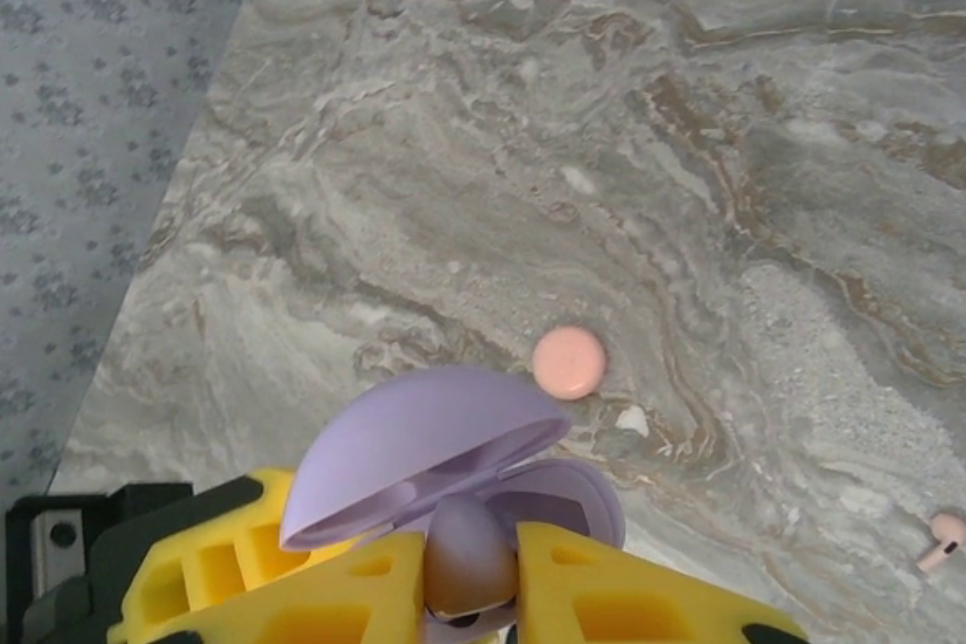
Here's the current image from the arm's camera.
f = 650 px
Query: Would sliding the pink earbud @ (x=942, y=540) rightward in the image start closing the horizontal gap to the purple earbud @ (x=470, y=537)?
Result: no
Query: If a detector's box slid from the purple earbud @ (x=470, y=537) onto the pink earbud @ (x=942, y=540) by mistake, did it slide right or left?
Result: right
